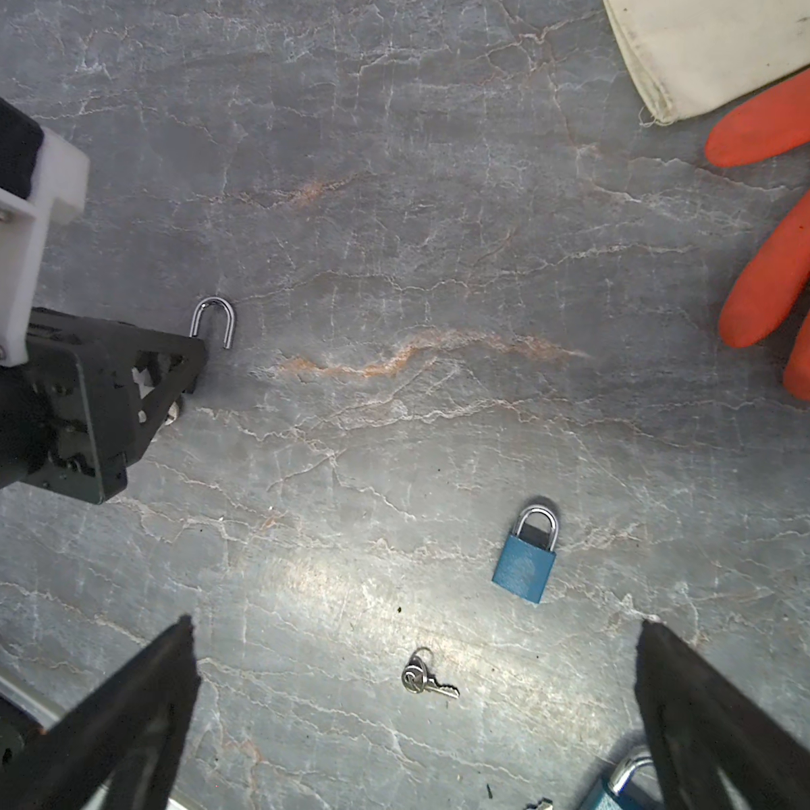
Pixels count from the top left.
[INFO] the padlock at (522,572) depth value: 22.2cm
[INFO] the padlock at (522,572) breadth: 2.4cm
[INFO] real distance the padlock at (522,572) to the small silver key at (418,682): 8.1cm
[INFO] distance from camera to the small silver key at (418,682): 23.8cm
